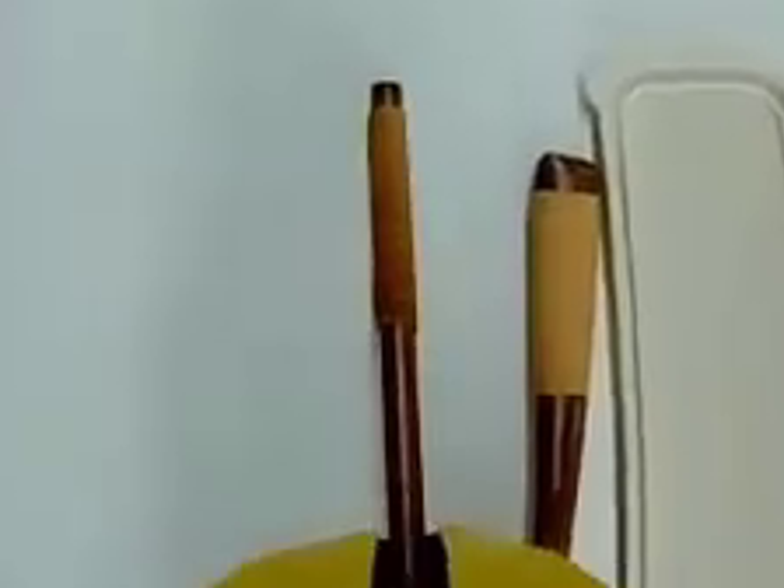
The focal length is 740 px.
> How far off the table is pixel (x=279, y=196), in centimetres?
0.0 cm
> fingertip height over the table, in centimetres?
2.6 cm
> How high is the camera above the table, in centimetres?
16.5 cm
